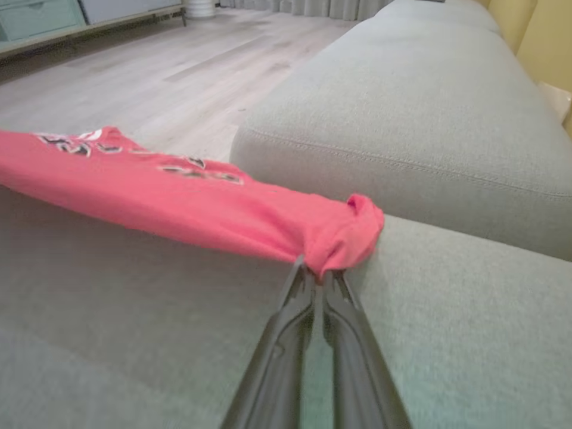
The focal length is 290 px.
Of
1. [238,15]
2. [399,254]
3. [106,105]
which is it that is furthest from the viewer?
[238,15]

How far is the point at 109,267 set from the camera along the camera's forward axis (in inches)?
8.04

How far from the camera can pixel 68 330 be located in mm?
167

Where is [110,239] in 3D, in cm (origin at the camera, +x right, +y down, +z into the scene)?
(-12.8, 1.9, 22.6)

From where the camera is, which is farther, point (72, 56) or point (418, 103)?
point (72, 56)

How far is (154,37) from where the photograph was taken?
7.860 ft

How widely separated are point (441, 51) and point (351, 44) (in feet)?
0.718

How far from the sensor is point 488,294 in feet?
0.604

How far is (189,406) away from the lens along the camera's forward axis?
13.4 centimetres

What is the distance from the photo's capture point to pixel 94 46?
221.1cm

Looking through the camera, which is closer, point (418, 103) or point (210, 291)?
point (210, 291)

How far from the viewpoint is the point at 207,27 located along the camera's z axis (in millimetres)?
2683

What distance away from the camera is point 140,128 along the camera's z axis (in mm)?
1235

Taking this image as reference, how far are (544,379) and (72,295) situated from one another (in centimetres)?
27.8

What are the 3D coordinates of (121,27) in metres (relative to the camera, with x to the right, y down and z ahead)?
(-1.351, -1.542, 2.624)

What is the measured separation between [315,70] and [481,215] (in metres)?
0.425

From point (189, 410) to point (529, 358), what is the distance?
0.606 feet

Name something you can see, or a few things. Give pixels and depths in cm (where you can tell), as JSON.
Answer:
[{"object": "low cabinet", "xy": [6, 30], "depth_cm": 160.0}, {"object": "garment", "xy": [345, 232]}]
